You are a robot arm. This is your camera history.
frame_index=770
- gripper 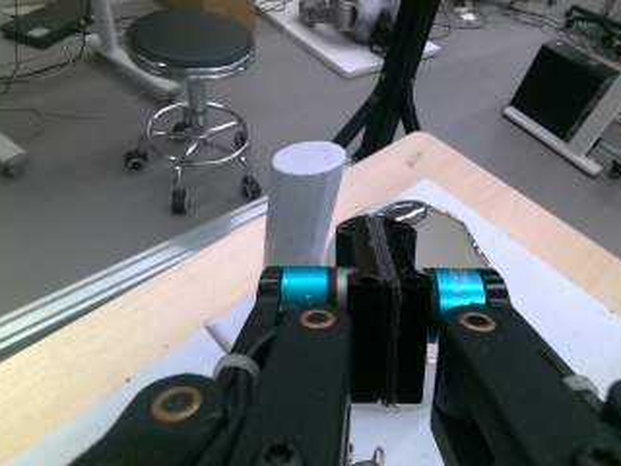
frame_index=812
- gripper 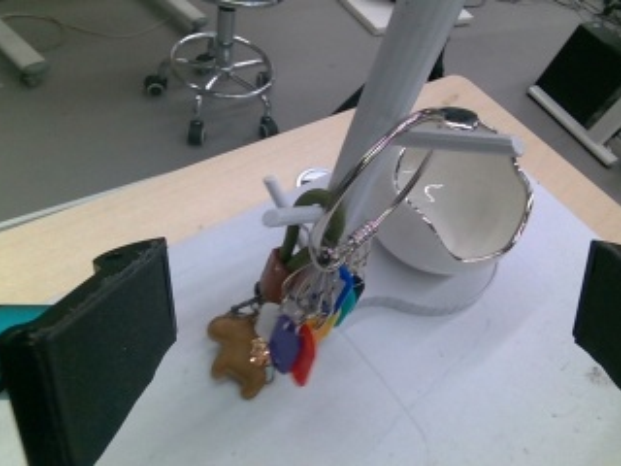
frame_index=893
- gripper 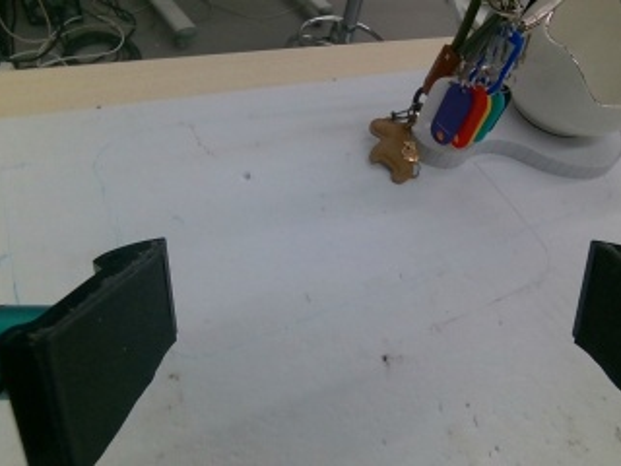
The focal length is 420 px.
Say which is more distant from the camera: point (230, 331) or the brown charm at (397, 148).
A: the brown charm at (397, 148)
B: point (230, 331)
A
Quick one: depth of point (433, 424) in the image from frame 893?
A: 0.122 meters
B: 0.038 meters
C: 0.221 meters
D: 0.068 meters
C
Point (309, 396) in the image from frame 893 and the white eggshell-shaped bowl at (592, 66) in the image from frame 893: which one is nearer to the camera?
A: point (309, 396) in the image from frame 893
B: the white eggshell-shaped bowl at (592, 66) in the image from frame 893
A
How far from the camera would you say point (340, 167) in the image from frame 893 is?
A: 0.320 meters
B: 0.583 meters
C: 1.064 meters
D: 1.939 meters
A
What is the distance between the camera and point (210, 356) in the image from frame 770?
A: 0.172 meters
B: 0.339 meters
B
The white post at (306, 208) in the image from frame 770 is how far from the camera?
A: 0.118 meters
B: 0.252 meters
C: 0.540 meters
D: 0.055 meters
A
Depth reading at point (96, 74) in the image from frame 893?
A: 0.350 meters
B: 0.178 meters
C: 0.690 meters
A
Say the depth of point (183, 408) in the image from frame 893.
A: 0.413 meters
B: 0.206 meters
B
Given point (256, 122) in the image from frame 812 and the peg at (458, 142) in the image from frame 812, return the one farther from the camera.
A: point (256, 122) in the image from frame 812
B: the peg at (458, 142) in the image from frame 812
A
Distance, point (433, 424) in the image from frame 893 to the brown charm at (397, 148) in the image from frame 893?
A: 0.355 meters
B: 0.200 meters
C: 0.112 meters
B
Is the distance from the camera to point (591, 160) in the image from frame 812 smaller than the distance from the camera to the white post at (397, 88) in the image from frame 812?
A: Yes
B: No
B
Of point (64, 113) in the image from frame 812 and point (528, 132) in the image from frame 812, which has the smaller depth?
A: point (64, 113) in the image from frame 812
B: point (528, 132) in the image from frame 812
B
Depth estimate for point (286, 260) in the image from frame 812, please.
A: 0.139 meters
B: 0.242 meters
B
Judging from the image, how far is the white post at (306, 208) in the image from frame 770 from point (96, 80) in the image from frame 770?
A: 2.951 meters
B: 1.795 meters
B
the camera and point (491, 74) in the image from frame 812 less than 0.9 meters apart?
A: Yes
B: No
B
